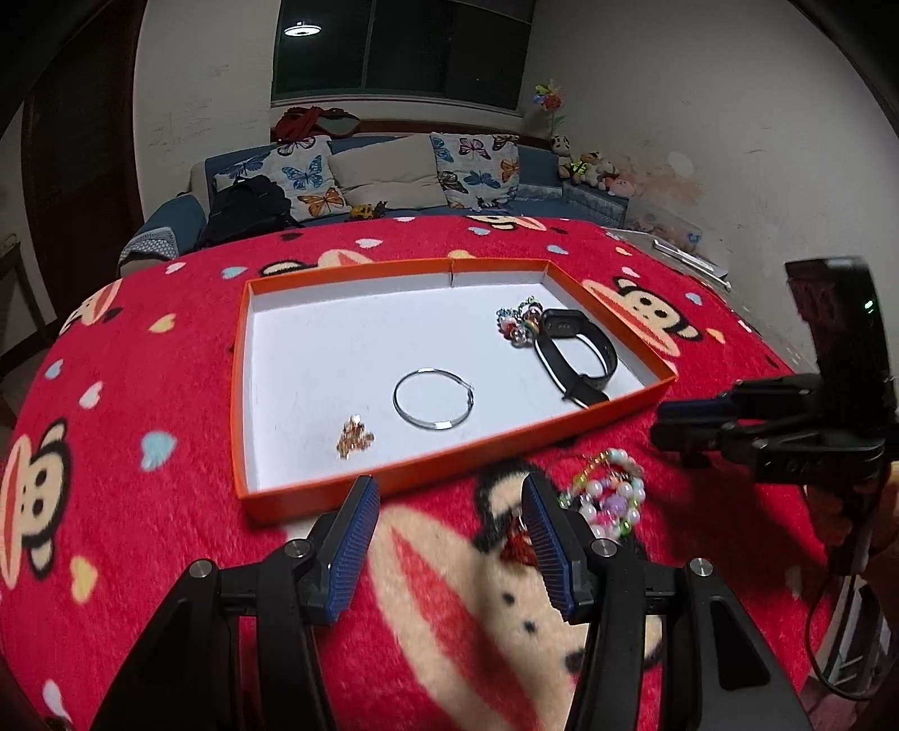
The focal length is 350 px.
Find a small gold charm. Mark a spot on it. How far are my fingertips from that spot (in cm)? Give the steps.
Where the fingertips would meet: at (449, 481), depth ≈ 13.1 cm
Small gold charm: at (354, 437), depth ≈ 18.4 cm
Forward = object depth − fingertip depth = 18.4 − 13.1 = 5.3 cm
Right of the fingertips ≈ -5.2 cm
Down from the fingertips ≈ -1.0 cm
Distance = √(forward² + right² + down²) = √(5.3² + (-5.2)² + (-1.0)²) = 7.5 cm
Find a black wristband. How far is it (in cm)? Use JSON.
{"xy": [557, 323], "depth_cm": 27.3}
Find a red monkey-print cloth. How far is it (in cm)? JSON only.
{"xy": [441, 630], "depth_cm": 12.2}
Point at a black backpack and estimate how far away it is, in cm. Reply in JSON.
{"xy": [254, 206], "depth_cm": 106.6}
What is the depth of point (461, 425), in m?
0.20
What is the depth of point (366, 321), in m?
0.26
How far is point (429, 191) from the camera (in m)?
1.59
